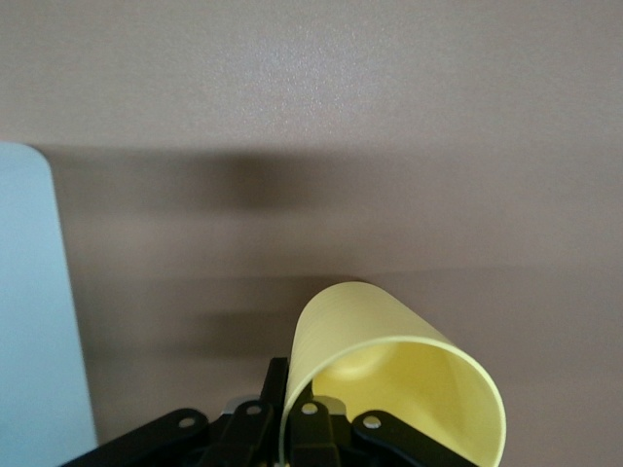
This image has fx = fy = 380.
Prompt: Seen from the camera, which is farther off, the surface at column 212, row 105 or the surface at column 326, row 347?
Response: The surface at column 212, row 105.

Prompt: In this image, which is closer: the surface at column 274, row 231 or the surface at column 603, row 322?
Response: The surface at column 274, row 231.

Prompt: Is the surface at column 280, row 344 out past 10 inches from the camera? True or false?
Response: False.

